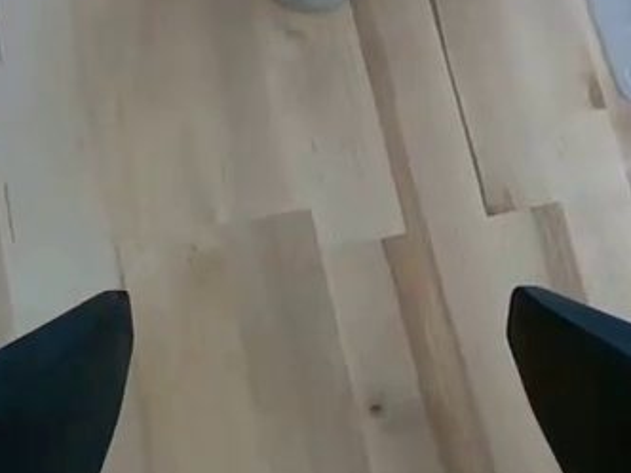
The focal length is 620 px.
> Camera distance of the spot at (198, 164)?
27.5 centimetres
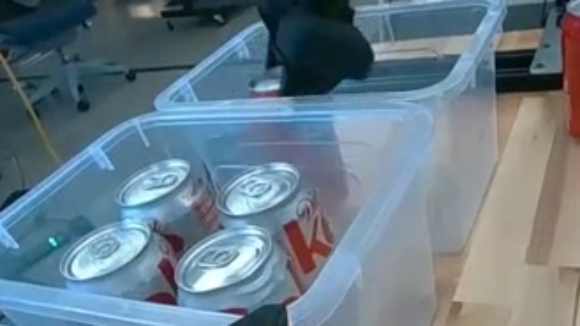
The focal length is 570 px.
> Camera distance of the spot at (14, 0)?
400.0 centimetres
